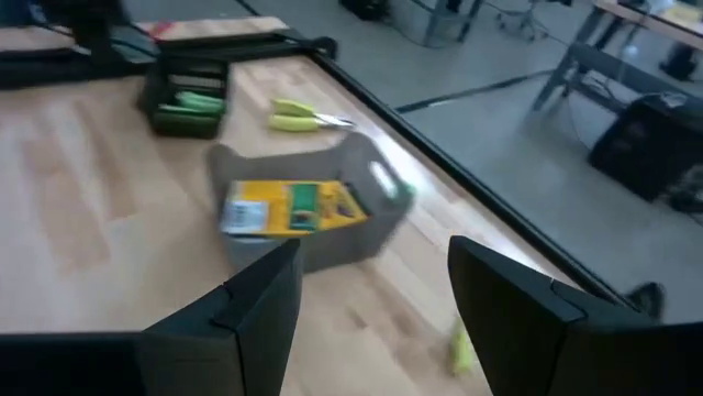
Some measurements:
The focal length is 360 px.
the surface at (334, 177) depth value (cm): 47
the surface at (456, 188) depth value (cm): 54
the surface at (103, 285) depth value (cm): 33
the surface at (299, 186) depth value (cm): 41
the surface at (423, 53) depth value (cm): 311
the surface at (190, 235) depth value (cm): 38
